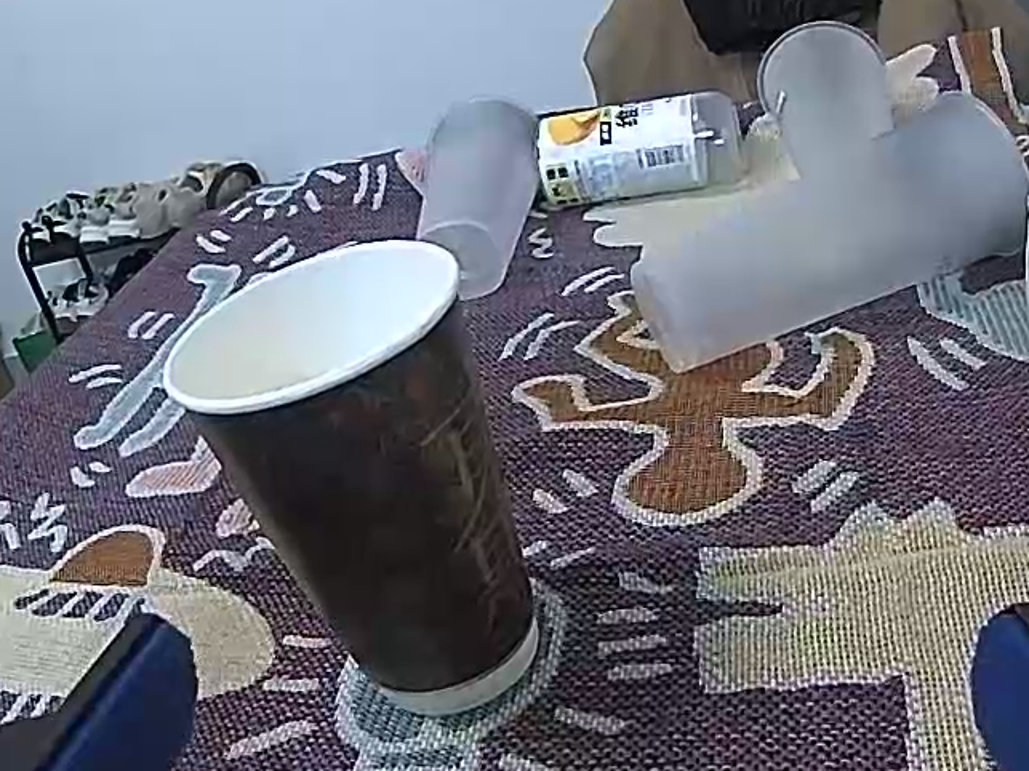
Estimate the cup at 335,394's real width, not how big it looks in the image. Use cm. A rough figure will do. The width across the cup at 335,394 works out to 7cm.
how big is the cup at 335,394 lengthwise
Use cm. A rough figure will do. The object referred to as the cup at 335,394 is roughly 14cm long.
